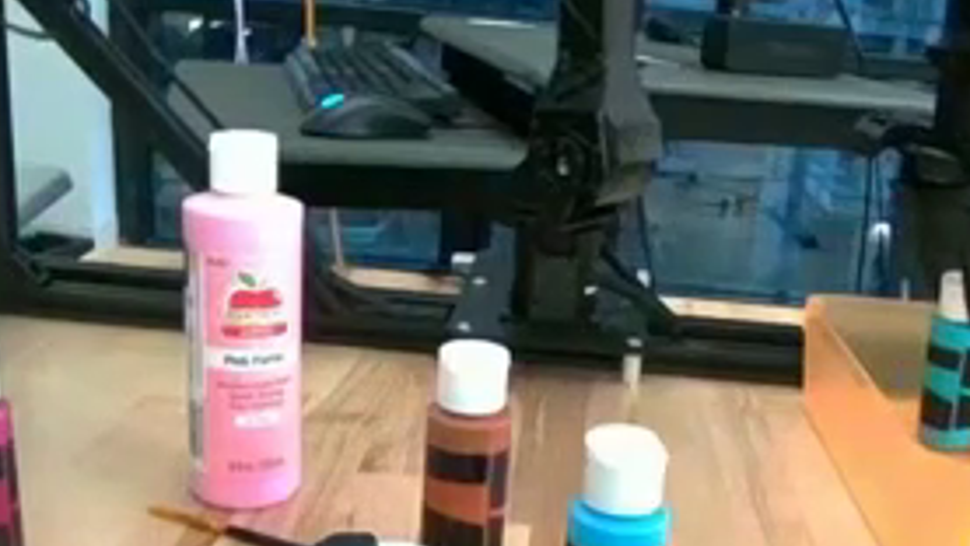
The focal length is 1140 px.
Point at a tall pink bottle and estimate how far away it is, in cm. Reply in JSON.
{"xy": [243, 218], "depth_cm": 46.5}
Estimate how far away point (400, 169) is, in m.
1.047
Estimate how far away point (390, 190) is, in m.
1.053
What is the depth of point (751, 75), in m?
1.365
